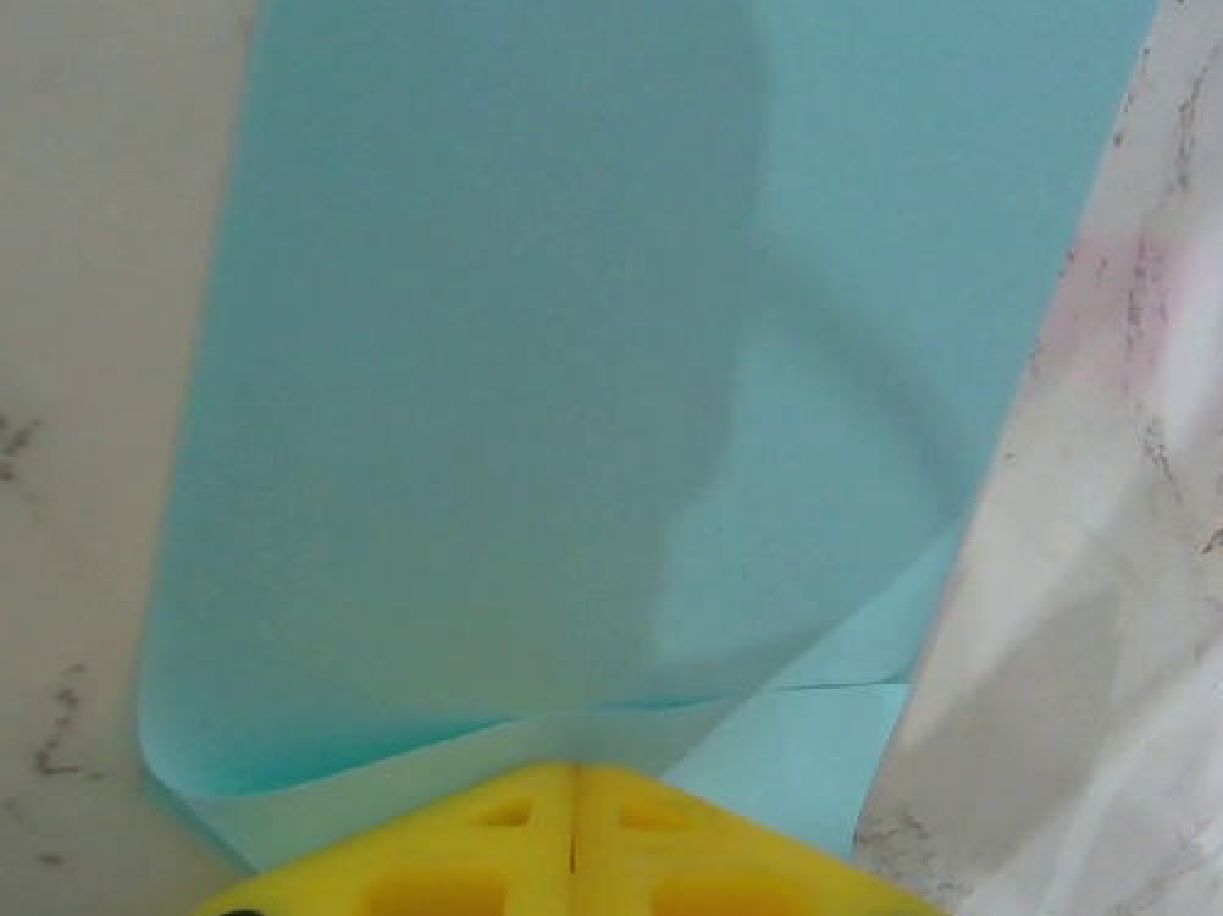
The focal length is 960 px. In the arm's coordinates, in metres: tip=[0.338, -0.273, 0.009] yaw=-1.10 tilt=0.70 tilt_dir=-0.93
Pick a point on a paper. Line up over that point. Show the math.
Paper: at (640, 255)
Where the gripper would land: (572, 816)
Gap right in the picture ≈ 0.005 m
Gap up in the picture ≈ 0.055 m
Picture right, in the arm's axes = (cos(yaw), sin(yaw)) = (cos(-1.10), sin(-1.10)) = (0.454, -0.891)
Picture up, in the arm's axes = (-sin(yaw), cos(yaw)) = (0.891, 0.454)
Move = gap right × picture right + gap up × picture up = 0.005 × (0.454, -0.891) + 0.055 × (0.891, 0.454) = (0.051, 0.021) m
New position = tip + move = (0.338, -0.273) + (0.051, 0.021) = (0.389, -0.252) m
Distance to move = √(0.051² + 0.021²) = 0.055 m
Lined up already (within 0.02 m)? 0.055 ≥ 0.02, so no
